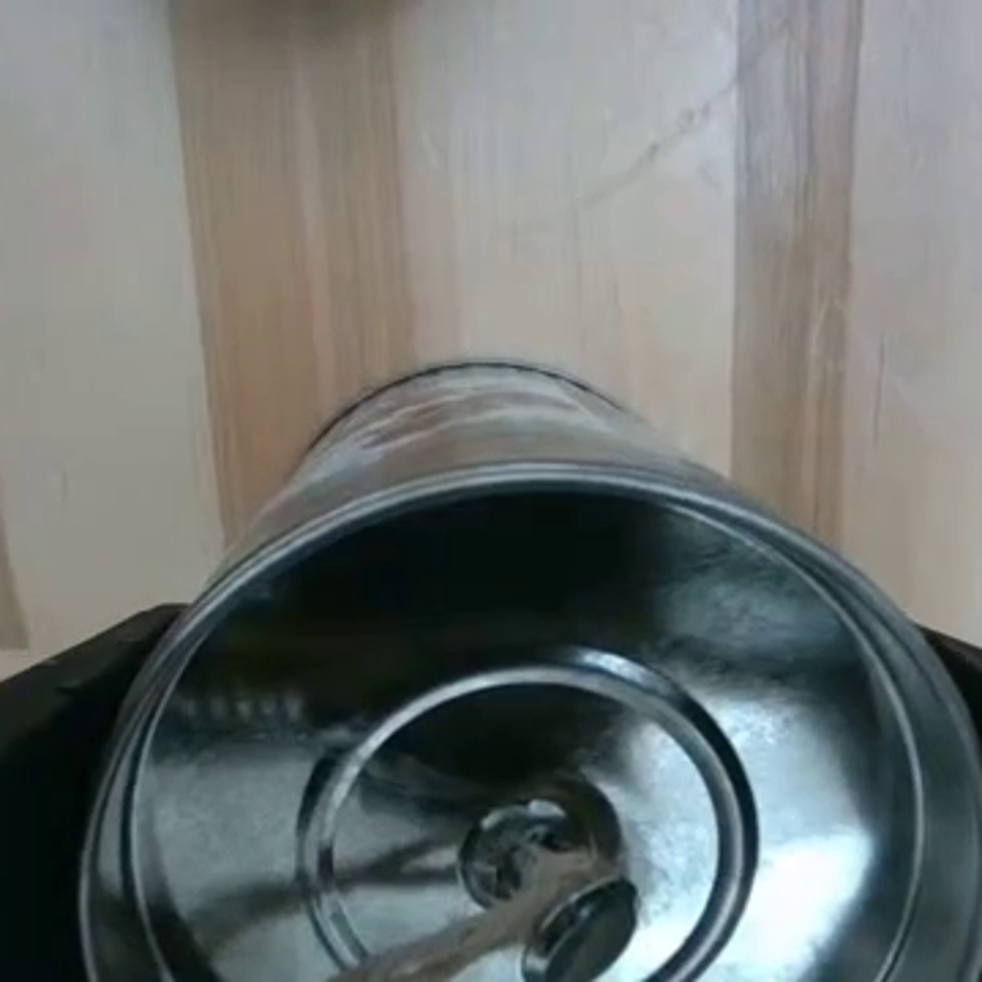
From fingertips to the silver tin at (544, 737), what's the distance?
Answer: 32 millimetres
